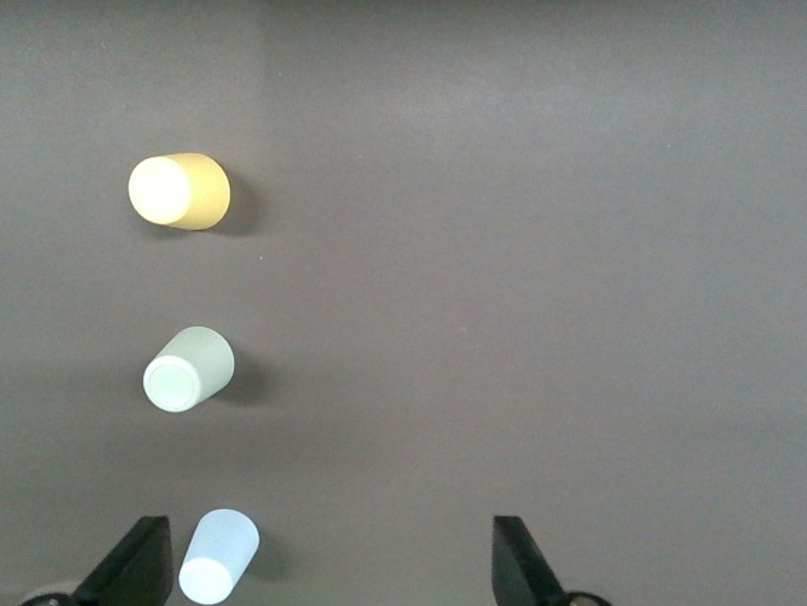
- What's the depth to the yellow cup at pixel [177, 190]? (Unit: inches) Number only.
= 18.5
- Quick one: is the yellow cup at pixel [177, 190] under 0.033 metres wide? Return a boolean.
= False
